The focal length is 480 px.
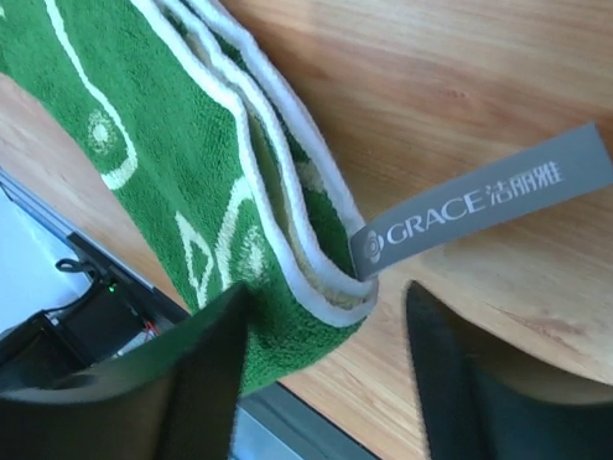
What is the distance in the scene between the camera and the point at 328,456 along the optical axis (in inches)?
14.86

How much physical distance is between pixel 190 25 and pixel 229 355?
92 mm

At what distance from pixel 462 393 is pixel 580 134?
0.05 meters

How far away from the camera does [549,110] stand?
0.10 m

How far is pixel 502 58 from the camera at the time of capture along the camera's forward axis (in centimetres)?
9.6

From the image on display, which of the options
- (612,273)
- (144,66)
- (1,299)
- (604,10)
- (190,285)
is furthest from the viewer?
(1,299)

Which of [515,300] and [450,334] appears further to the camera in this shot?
[515,300]

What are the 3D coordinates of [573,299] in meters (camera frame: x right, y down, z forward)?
(0.070, 0.018, 0.122)

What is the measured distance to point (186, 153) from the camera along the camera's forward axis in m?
0.16

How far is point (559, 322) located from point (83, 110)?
198 mm

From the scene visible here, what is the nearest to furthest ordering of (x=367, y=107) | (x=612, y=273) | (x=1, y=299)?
(x=612, y=273) → (x=367, y=107) → (x=1, y=299)

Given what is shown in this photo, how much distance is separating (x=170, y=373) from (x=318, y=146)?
0.239ft

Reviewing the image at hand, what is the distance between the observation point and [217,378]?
11.1cm

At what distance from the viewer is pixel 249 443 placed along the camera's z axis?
1.911 feet

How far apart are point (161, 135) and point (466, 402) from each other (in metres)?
0.14

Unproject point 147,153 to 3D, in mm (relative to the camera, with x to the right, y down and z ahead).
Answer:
(-61, -30, 187)

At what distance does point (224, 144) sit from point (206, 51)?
2.7cm

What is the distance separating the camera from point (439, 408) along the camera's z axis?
10.6 centimetres

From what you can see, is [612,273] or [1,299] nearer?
[612,273]

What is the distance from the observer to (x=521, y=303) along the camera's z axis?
136 mm

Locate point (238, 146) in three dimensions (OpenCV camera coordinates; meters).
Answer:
(-0.019, -0.024, 0.138)

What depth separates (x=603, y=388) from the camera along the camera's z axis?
0.07 m

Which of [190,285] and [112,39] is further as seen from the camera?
[190,285]
